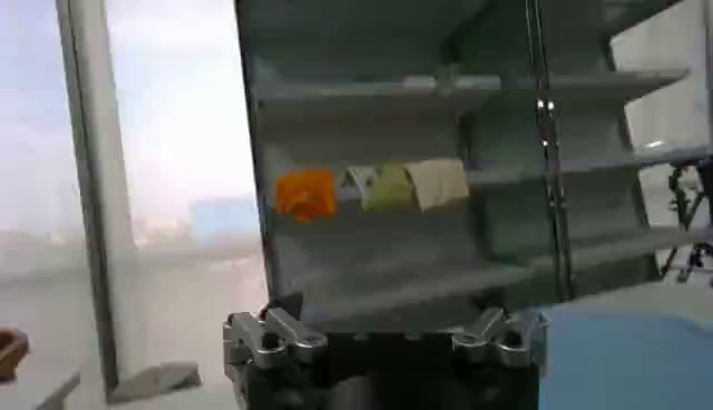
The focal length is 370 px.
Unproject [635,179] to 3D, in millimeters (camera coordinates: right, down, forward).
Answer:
(1430, -153, 1875)

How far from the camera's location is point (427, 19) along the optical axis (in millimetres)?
1492

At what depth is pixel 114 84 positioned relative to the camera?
155.1 cm

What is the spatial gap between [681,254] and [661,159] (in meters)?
0.861

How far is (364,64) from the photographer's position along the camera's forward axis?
5.140 feet

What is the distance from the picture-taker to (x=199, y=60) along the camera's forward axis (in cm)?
162.3

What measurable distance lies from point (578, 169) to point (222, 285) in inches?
59.04

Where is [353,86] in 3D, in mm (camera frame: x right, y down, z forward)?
(-13, -397, 1182)

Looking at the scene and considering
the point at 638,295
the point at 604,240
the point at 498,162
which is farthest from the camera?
the point at 604,240

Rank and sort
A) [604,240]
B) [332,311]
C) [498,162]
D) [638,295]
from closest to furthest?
[638,295]
[332,311]
[498,162]
[604,240]

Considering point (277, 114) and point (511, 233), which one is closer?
point (277, 114)

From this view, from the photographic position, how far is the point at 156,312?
5.093 feet

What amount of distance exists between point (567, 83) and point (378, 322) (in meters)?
1.196

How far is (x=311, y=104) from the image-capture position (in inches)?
48.14

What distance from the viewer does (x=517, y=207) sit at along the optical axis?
1501 mm

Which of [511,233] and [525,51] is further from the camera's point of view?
[511,233]

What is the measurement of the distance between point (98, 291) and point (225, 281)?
50.4 cm

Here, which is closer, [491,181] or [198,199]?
[491,181]

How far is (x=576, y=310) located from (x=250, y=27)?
4.455 ft

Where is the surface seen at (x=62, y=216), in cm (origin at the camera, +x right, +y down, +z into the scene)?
(-121.5, 2.9, 150.2)

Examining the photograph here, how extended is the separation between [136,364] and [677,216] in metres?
2.704

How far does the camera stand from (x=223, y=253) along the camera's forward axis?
5.223ft

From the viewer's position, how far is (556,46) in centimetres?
175.3
